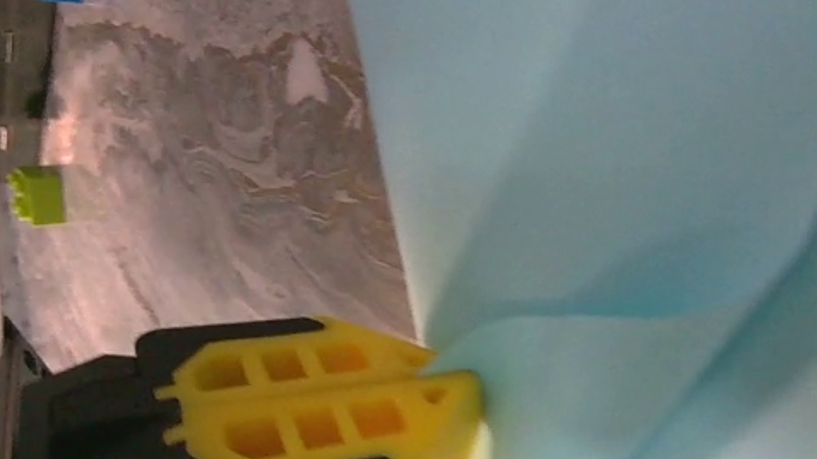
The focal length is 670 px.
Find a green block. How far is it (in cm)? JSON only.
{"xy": [35, 196], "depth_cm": 41.5}
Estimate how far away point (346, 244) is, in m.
0.187
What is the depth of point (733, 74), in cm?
9.9
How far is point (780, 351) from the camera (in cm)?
10.1
